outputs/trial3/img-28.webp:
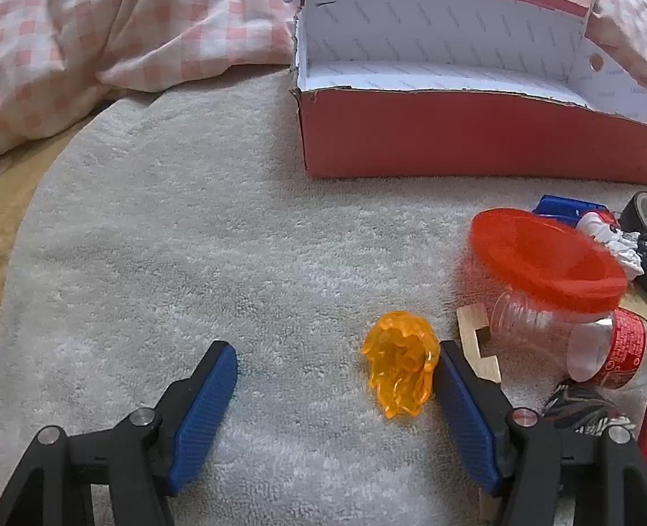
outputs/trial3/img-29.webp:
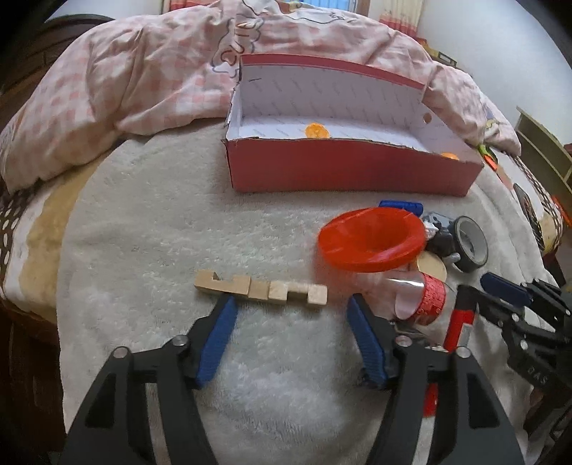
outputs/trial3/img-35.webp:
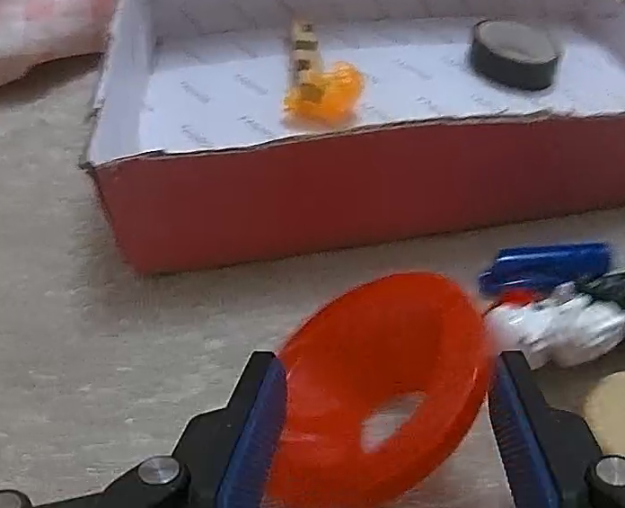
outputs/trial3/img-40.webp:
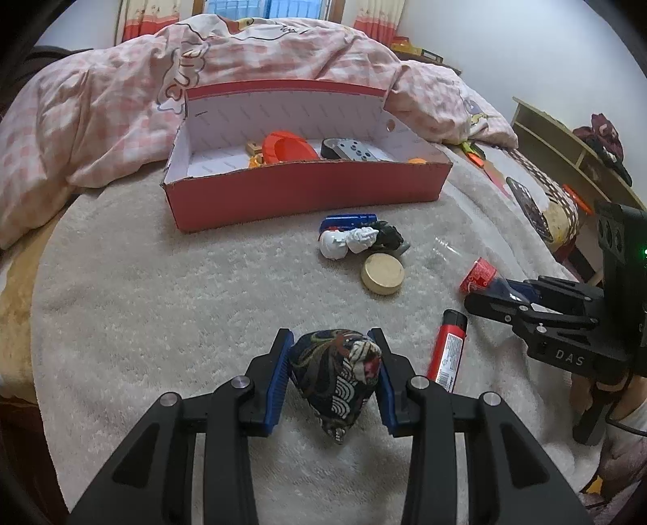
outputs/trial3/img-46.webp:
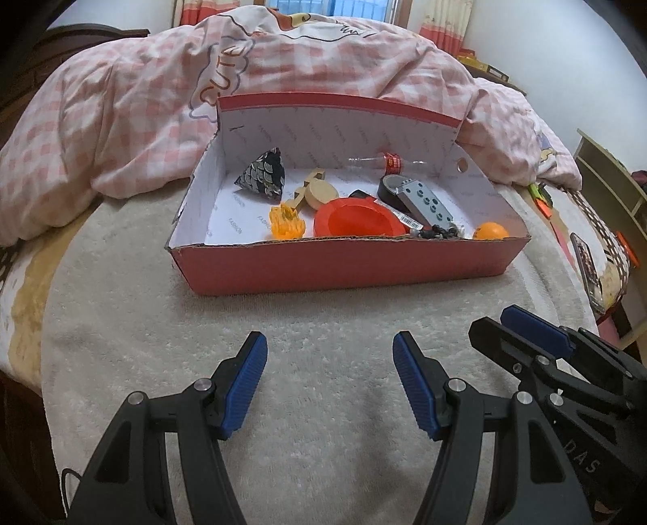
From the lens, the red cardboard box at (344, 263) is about 15.0 centimetres away.
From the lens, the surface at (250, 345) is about 10.2 centimetres away.
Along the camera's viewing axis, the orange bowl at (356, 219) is 19.2 centimetres out.
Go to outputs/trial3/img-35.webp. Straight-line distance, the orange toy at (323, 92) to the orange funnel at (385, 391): 12.8 centimetres.
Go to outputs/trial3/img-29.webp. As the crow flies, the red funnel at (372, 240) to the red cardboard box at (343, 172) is 6.3 centimetres.
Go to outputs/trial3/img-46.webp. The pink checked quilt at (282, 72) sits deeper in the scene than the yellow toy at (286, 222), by 2.9 centimetres.
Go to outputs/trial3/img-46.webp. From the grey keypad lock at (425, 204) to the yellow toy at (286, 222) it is 13.4 centimetres.
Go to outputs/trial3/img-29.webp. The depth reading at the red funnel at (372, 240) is 13.8 centimetres.
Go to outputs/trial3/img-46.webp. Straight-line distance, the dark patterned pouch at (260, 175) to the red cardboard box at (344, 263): 12.1 centimetres.
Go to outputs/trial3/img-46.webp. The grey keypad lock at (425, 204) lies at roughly 22.0 centimetres from the camera.
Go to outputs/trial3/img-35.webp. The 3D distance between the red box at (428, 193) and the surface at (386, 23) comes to 16.1 centimetres.
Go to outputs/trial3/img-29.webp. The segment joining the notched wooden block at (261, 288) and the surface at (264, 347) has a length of 3.4 centimetres.
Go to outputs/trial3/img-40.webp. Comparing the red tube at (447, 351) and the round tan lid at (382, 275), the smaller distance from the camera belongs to the red tube.
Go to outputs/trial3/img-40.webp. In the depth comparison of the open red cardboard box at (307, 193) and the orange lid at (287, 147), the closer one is the open red cardboard box.
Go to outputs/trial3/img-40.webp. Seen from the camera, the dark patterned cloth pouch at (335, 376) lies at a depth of 8.2 centimetres.
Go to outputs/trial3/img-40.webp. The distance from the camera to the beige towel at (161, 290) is 14.3 centimetres.
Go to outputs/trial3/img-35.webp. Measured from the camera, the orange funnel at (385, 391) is 14.4 centimetres away.
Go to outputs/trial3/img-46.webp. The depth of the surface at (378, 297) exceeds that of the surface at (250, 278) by 2.4 centimetres.
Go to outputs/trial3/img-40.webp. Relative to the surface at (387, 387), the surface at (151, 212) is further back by 11.0 centimetres.
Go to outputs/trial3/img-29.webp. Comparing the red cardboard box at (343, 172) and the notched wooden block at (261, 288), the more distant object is the red cardboard box.
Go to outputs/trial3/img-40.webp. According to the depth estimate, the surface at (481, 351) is 15.4 centimetres from the camera.
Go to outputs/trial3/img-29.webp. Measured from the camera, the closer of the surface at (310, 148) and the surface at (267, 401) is the surface at (267, 401).
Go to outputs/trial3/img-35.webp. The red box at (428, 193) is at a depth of 17.4 centimetres.
